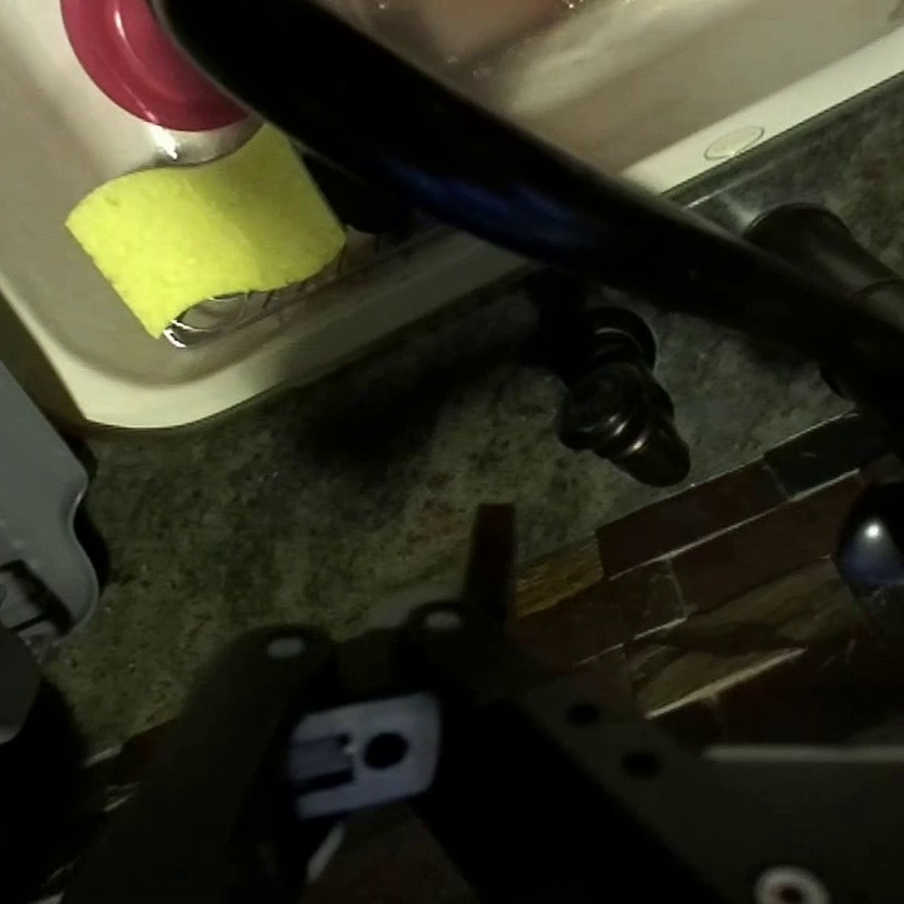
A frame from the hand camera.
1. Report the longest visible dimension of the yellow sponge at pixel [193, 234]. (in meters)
approx. 0.115 meters
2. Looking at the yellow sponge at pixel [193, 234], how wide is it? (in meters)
approx. 0.064 meters
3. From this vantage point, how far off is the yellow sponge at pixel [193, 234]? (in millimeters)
approx. 456 millimeters
